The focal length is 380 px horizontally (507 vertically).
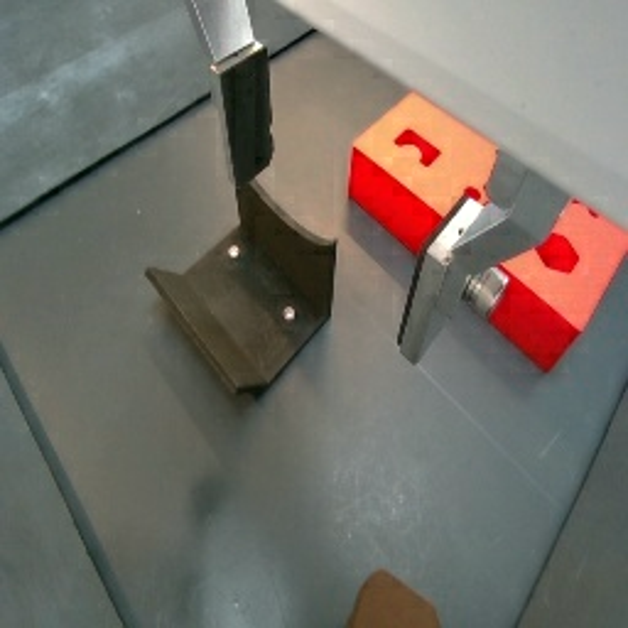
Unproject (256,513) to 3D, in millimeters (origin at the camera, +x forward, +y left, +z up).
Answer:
(272, 36, -107)

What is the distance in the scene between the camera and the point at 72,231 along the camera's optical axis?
38.9 centimetres

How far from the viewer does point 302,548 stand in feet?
0.861

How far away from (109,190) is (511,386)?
16.76 inches

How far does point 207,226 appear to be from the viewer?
392 millimetres

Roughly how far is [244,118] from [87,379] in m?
0.256

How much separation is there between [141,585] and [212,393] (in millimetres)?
110

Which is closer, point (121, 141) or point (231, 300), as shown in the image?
point (231, 300)

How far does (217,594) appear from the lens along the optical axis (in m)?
0.250

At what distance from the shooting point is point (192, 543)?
26.3 cm

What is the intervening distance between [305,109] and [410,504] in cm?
36.9

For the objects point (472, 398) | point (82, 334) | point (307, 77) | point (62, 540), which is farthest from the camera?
point (307, 77)

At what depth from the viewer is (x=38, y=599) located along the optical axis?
0.217 m

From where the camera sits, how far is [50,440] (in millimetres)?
294

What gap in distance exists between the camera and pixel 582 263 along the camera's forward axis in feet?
1.016

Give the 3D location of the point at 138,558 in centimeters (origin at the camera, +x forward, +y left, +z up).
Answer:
(25.9, 11.5, -12.5)

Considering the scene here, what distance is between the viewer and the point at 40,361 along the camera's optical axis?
1.061 feet

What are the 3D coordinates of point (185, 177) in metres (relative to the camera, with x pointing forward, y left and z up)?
(0.424, 0.135, 0.114)

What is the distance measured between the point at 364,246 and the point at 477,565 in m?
0.225

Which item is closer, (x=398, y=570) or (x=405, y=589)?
(x=405, y=589)

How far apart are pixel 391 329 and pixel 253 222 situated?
0.145 m

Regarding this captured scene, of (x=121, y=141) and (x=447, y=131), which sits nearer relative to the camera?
(x=447, y=131)

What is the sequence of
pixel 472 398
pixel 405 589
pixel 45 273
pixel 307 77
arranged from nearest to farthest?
pixel 405 589 → pixel 472 398 → pixel 45 273 → pixel 307 77
